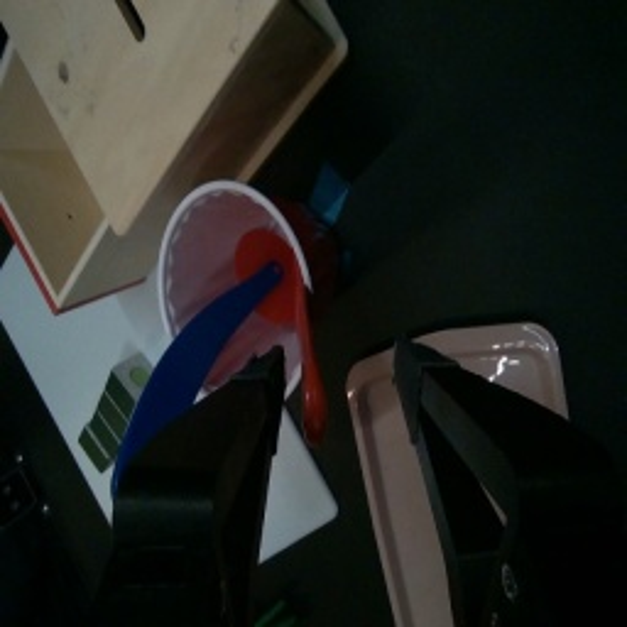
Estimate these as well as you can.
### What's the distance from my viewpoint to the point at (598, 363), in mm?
252 mm from the camera.

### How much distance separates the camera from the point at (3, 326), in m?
Looks like 0.469 m.

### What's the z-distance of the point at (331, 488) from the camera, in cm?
Its depth is about 34.8 cm.

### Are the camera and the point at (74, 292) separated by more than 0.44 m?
Nope

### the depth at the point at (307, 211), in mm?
The depth is 269 mm.

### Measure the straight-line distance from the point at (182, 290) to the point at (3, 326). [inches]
Roughly 14.8 in.

